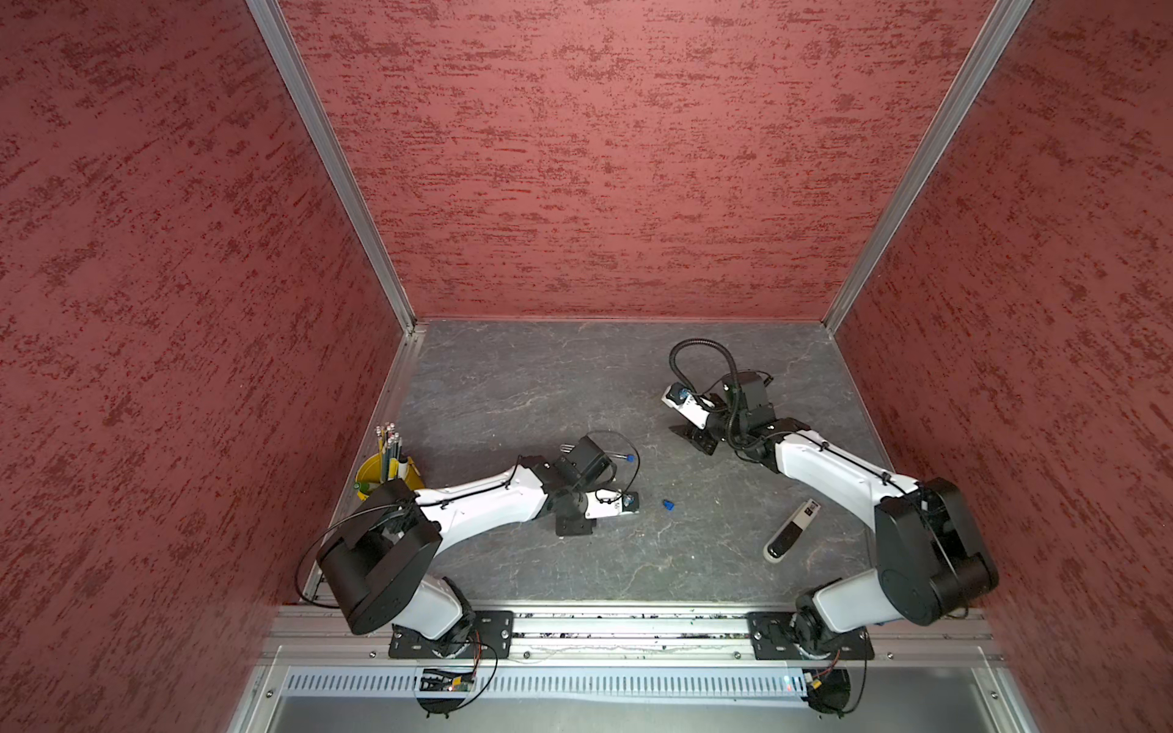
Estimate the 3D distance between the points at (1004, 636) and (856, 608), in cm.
39.7
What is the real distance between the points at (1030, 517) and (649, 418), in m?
0.667
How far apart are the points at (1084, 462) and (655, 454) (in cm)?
66.7
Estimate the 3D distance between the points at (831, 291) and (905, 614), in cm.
90.2
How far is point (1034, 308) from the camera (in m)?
0.690
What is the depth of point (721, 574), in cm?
82.8
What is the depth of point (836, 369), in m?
1.122
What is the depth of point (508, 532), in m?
0.871
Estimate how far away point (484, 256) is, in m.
1.093
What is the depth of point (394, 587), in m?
0.433
